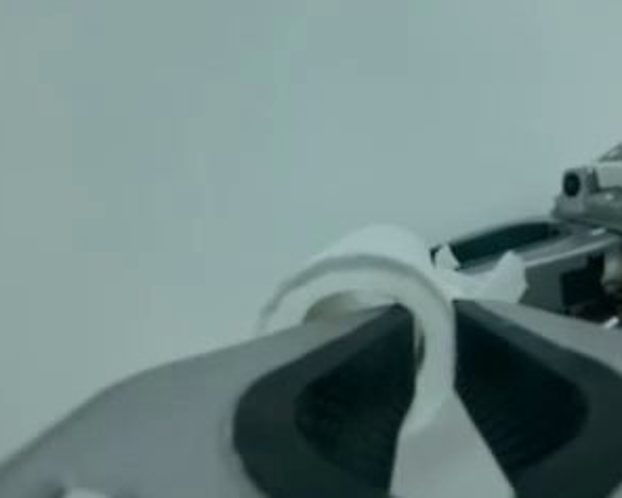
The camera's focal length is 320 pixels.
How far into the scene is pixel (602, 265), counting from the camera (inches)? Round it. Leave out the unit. 5
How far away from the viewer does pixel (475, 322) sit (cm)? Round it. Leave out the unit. 10
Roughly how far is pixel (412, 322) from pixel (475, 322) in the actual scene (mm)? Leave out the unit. 22
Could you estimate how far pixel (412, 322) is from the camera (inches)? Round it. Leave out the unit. 4
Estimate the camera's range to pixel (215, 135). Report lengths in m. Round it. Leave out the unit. 0.29
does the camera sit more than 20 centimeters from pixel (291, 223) Yes.
